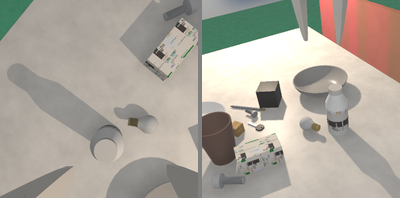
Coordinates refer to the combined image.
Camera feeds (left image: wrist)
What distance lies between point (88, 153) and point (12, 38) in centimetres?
26.5

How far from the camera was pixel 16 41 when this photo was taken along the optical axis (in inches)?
15.40

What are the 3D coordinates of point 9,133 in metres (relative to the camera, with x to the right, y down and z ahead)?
(-0.167, 0.065, 0.382)

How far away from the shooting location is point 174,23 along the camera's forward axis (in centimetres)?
36.5

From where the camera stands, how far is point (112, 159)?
0.243m

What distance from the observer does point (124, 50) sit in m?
0.371

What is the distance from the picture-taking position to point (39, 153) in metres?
0.375

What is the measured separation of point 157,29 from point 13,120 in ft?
1.078

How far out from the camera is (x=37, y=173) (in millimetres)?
373

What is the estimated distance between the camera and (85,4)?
1.258 ft

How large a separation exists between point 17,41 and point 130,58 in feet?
0.722

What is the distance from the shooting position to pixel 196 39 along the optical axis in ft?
1.034

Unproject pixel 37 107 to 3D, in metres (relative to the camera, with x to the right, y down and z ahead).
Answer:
(-0.115, 0.017, 0.380)

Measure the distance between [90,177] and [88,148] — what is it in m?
0.054
